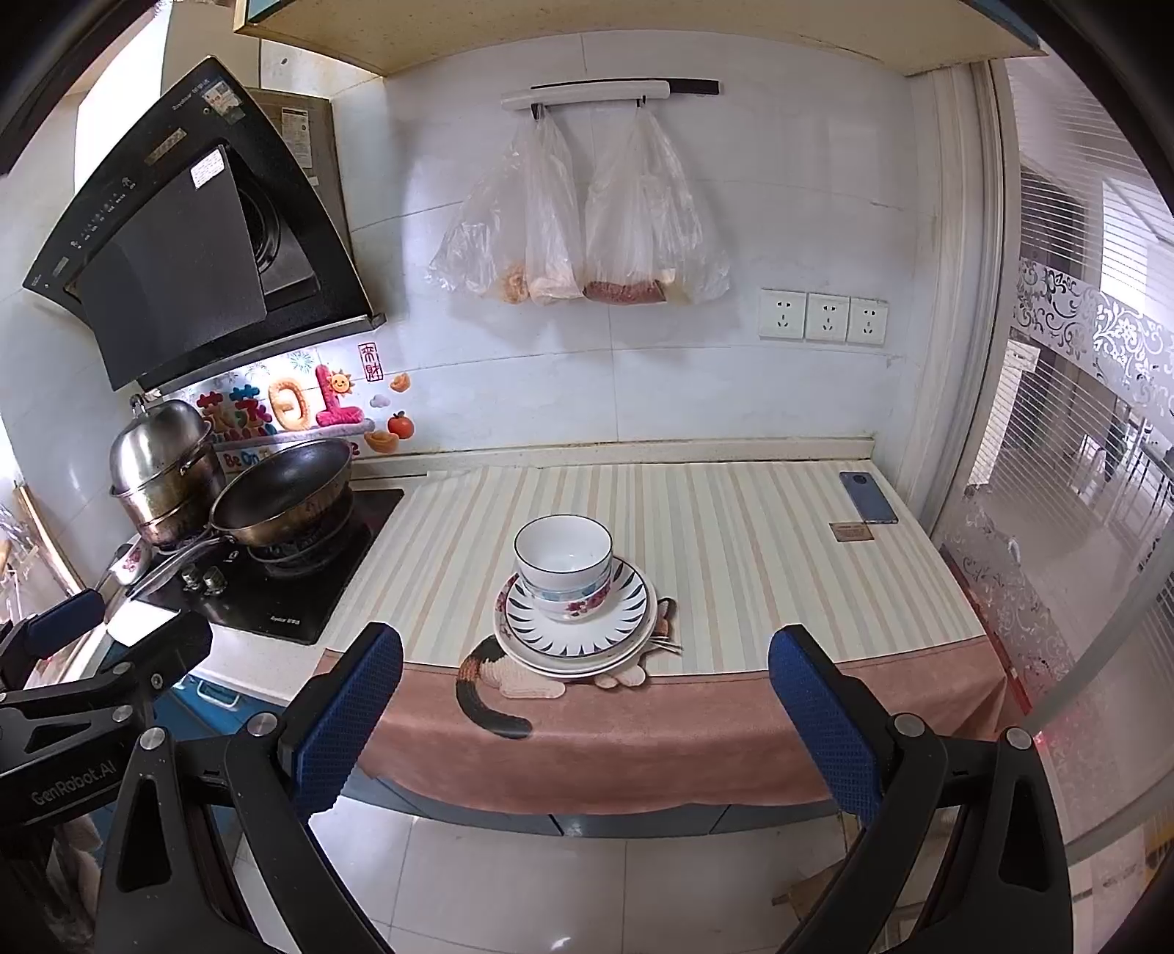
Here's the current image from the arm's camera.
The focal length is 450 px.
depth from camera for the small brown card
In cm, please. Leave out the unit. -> 68.5
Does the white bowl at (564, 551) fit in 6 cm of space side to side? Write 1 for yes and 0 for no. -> 0
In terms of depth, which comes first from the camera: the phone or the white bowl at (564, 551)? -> white bowl
